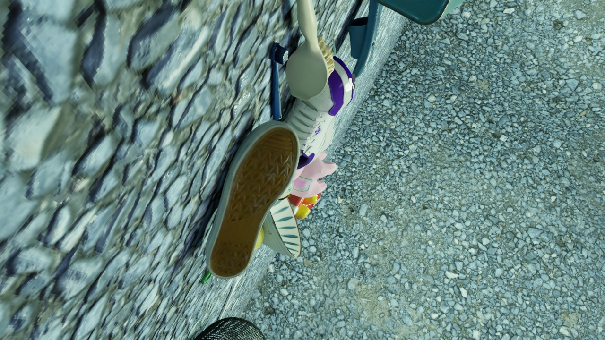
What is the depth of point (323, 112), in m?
0.675
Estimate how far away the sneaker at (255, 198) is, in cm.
60.8
